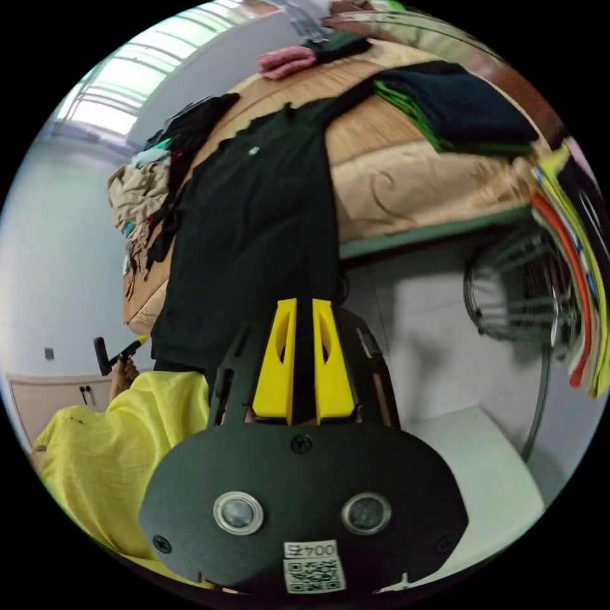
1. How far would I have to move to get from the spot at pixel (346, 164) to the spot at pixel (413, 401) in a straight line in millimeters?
947 mm
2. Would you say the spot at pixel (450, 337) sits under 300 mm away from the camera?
no
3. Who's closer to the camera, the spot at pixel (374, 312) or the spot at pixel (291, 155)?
the spot at pixel (291, 155)
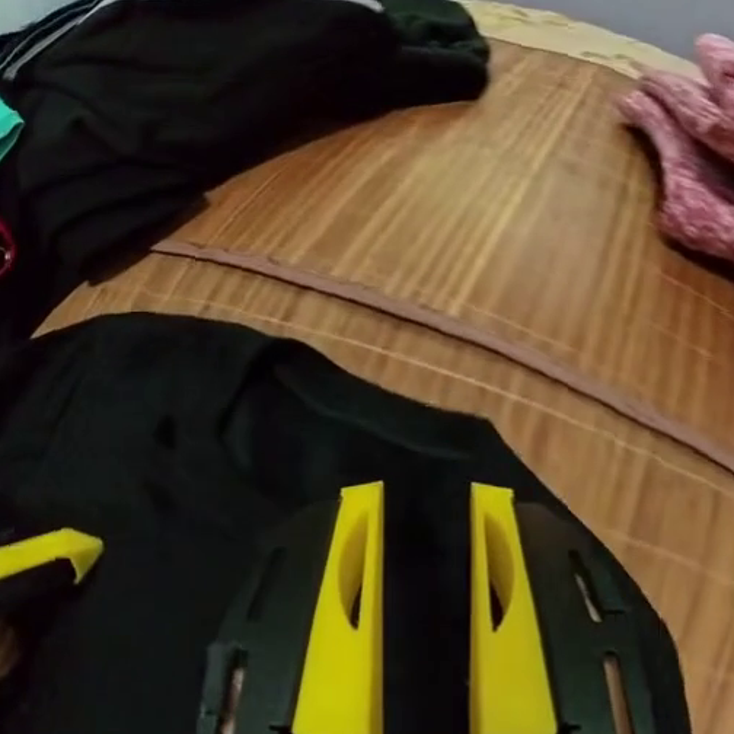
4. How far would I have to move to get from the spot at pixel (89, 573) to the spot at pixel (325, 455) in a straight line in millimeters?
229 mm
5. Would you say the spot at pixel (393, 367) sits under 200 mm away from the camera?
no
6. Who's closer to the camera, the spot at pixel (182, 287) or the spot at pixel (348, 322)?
the spot at pixel (348, 322)
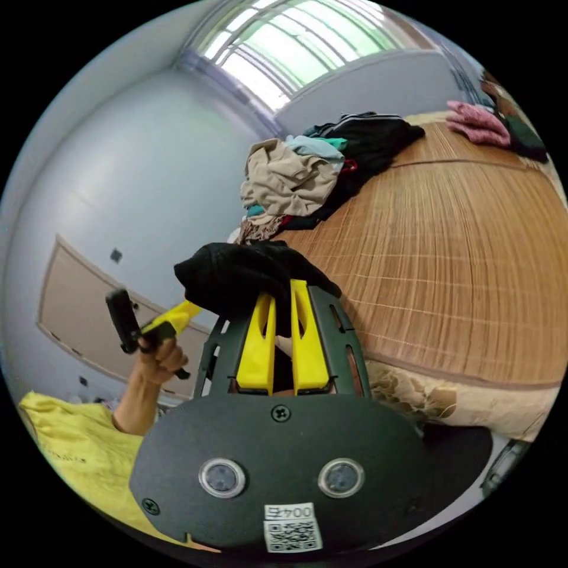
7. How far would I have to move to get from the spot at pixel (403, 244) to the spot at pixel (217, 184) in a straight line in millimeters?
2286 mm
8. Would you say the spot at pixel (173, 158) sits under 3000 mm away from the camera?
yes
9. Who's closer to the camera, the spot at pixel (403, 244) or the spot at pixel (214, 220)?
the spot at pixel (403, 244)
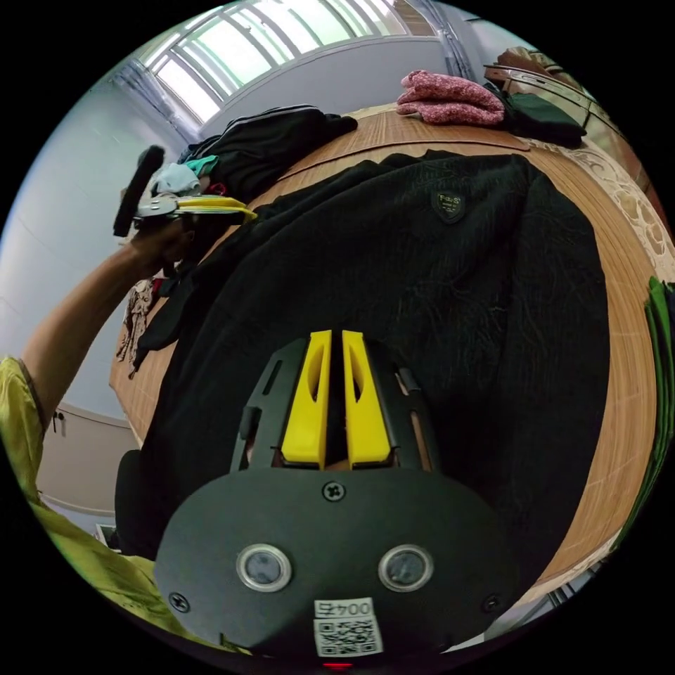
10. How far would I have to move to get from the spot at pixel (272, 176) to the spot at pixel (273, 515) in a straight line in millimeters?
753 mm
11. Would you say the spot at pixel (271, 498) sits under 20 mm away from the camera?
no
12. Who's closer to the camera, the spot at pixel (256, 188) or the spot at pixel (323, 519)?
the spot at pixel (323, 519)
